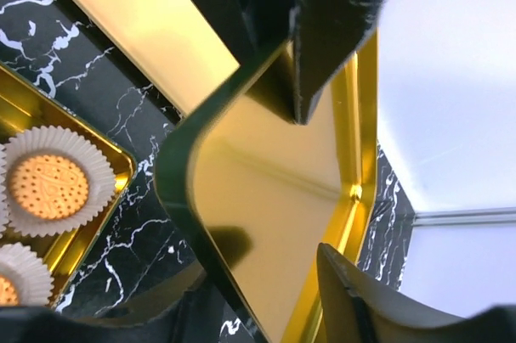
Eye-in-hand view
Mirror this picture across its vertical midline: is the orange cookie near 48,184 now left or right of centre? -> right
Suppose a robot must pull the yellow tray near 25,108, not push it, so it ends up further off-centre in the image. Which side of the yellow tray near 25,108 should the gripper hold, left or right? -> left
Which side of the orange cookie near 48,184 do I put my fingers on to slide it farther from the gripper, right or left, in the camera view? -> right
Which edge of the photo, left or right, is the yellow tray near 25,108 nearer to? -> left
